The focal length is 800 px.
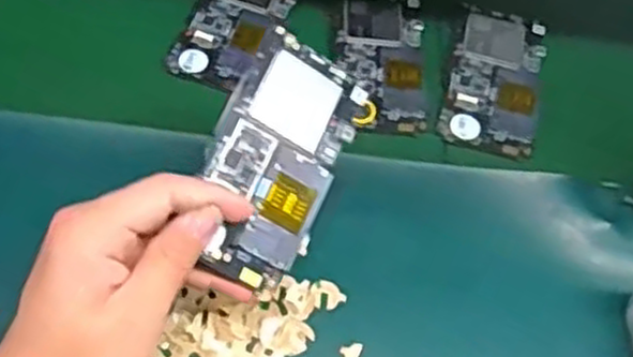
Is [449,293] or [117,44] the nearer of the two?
[449,293]

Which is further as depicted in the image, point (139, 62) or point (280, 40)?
point (139, 62)

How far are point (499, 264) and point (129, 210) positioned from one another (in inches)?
9.35

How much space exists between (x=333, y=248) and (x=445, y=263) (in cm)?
6.7

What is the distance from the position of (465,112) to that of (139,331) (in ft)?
0.98

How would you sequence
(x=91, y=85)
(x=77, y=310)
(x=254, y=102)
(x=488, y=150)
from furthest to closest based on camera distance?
1. (x=91, y=85)
2. (x=488, y=150)
3. (x=254, y=102)
4. (x=77, y=310)

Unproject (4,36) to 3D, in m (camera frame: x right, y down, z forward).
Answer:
(-0.229, -0.104, 0.571)

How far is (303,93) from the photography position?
0.42 metres

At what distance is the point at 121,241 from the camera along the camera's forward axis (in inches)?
13.86

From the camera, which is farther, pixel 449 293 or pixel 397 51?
pixel 397 51

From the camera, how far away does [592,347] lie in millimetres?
482

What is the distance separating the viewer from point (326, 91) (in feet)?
1.39

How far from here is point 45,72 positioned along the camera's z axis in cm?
60.8

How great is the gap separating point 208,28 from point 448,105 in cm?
17.7

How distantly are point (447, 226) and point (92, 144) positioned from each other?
227mm

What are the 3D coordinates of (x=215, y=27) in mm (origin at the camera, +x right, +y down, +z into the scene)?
(-72, -108, 569)

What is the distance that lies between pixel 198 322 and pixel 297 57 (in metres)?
0.16

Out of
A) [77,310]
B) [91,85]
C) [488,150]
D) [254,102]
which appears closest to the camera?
[77,310]

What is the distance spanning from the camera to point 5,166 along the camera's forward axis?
1.569ft

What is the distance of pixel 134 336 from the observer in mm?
351

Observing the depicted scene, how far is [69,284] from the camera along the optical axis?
344 mm

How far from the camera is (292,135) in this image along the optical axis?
1.364 ft

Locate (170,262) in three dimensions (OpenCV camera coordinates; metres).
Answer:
(-0.067, 0.038, 0.366)
